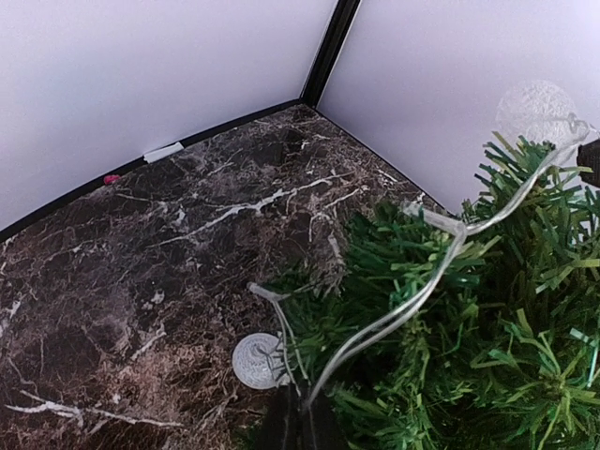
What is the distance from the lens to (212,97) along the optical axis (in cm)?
46.4

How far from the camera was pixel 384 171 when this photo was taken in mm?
548

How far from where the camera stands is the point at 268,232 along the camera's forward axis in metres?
0.39

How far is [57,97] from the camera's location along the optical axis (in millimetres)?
260

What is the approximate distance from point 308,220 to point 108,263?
9.85 inches

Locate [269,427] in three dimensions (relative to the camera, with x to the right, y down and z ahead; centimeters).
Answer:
(-0.5, 4.8, 6.6)

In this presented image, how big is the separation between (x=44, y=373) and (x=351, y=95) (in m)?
0.68

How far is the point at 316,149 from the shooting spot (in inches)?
20.69

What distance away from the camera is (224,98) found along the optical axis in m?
0.49

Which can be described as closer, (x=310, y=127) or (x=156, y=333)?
(x=156, y=333)

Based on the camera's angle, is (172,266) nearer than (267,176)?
Yes

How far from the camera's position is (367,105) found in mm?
617

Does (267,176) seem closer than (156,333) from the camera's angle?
No

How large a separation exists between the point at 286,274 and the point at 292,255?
0.05 m

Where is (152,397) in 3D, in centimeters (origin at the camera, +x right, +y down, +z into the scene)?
(-12.2, 14.9, 23.5)

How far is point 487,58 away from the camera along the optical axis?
0.42 m

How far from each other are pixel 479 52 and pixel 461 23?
57mm
